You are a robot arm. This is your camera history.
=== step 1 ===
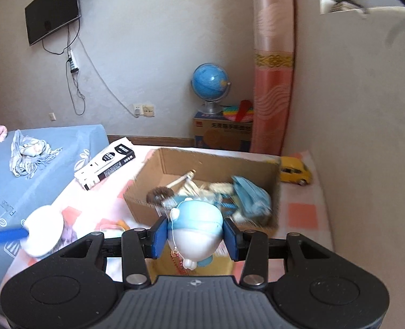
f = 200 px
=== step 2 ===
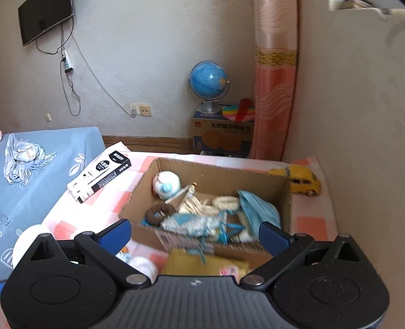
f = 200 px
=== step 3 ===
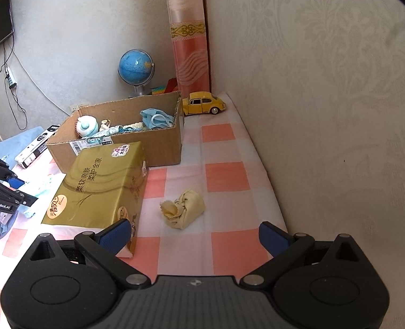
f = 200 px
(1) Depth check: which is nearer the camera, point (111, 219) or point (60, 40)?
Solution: Point (111, 219).
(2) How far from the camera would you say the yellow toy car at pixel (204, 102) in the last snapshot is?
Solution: About 404mm.
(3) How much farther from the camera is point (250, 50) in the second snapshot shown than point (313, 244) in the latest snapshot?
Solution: 870mm.
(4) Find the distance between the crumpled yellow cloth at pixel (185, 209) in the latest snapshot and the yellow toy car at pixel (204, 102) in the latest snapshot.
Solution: About 269mm.
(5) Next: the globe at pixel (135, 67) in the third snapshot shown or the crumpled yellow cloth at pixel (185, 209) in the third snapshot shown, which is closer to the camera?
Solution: The crumpled yellow cloth.
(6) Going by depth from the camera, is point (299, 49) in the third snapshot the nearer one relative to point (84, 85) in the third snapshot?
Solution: Yes.
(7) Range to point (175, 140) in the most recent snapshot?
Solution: About 265mm.
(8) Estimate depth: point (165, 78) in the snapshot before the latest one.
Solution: About 1145mm.
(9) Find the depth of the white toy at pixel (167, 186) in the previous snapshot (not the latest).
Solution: About 314mm.
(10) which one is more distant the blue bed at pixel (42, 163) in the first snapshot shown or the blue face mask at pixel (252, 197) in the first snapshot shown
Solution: The blue bed.
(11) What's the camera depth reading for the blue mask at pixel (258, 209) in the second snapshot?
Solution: About 255mm.
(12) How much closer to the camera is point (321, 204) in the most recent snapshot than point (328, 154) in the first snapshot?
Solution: 208mm.
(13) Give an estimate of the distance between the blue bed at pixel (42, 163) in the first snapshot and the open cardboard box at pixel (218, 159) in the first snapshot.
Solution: About 755mm.
